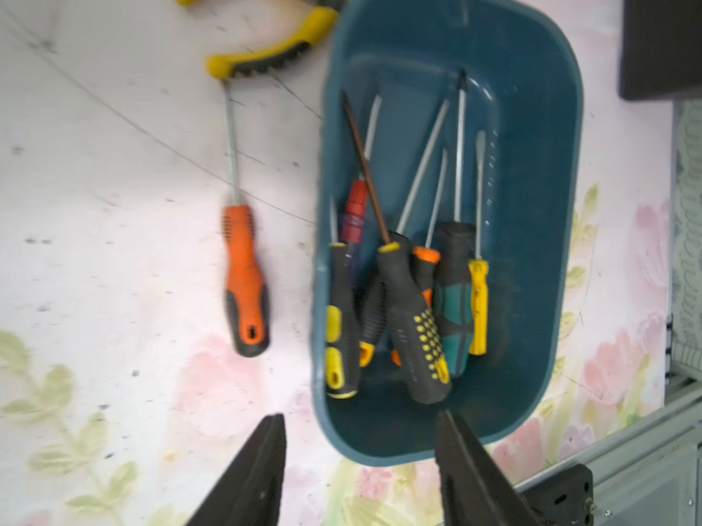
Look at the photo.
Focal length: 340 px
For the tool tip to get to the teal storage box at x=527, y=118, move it 0.12 m to the right, 0.05 m up and 0.20 m forward.
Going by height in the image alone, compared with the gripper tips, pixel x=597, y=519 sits lower.
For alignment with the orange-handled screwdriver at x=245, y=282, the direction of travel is left.
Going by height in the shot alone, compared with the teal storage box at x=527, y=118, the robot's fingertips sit lower.
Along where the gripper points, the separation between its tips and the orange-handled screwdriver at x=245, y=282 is 0.11 m.
